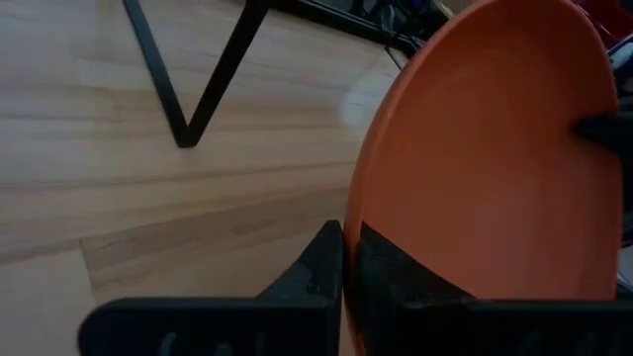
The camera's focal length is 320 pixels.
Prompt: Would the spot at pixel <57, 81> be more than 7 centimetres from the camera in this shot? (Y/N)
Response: Y.

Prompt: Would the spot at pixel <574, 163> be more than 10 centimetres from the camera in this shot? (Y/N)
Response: Y.

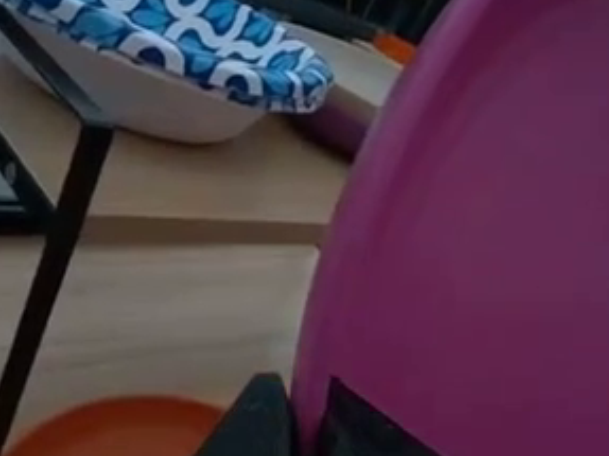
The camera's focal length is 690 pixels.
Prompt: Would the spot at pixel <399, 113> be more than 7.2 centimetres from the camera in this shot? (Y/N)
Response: Y.

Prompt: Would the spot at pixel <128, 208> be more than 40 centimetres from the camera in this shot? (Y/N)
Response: N.

